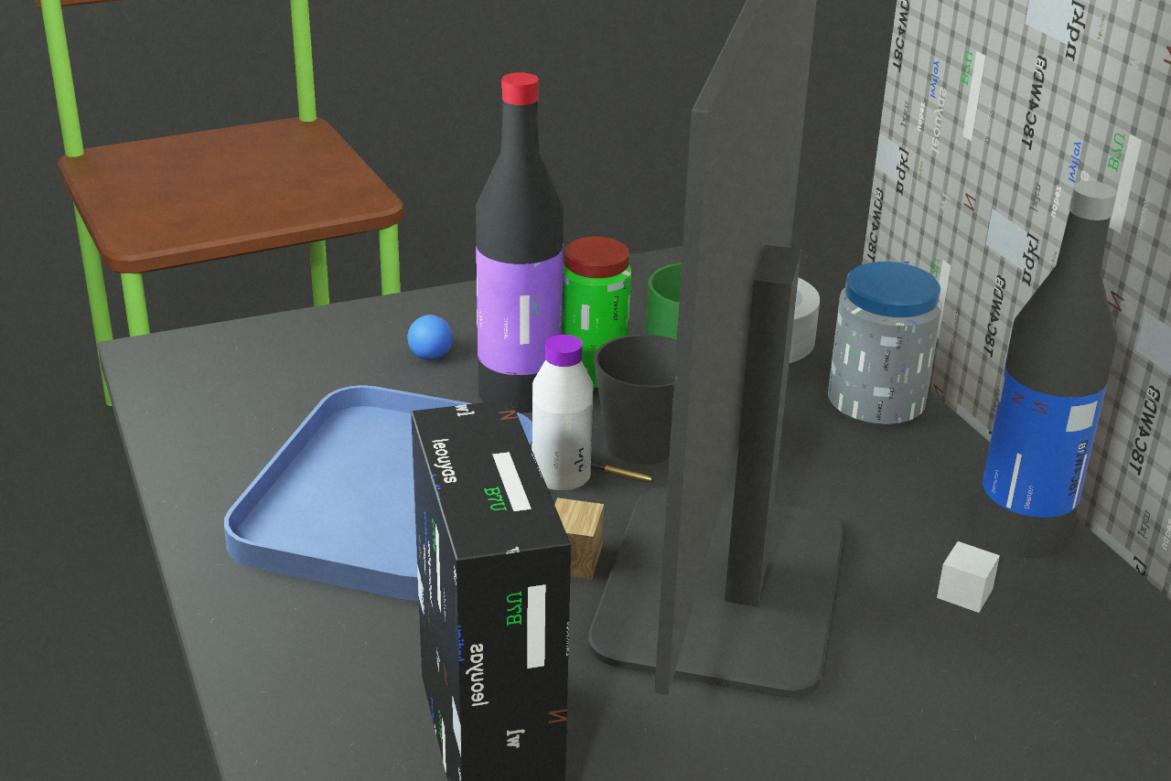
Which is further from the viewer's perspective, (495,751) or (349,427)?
(349,427)

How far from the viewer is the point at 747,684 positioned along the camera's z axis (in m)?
1.07

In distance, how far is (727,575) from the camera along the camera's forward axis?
3.721ft

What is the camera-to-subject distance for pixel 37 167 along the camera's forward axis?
3497 millimetres

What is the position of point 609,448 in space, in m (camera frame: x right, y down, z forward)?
(0.021, 0.050, 1.331)

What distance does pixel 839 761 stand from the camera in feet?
3.35

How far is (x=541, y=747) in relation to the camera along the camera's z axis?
927mm

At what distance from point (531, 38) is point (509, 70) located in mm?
275

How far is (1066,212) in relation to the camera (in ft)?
4.77

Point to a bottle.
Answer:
(518, 254)

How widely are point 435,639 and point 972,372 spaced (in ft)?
2.82

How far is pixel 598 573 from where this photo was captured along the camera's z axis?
1188mm

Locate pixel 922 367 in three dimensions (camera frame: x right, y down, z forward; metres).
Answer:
(0.298, -0.021, 1.354)

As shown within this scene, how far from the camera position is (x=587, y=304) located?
4.494ft

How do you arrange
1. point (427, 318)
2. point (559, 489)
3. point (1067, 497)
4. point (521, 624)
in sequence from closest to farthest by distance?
1. point (521, 624)
2. point (1067, 497)
3. point (559, 489)
4. point (427, 318)

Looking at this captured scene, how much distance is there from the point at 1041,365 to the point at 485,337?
0.48 m

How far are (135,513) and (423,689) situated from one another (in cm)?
142.8

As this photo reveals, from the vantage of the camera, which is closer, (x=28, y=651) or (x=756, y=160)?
(x=756, y=160)
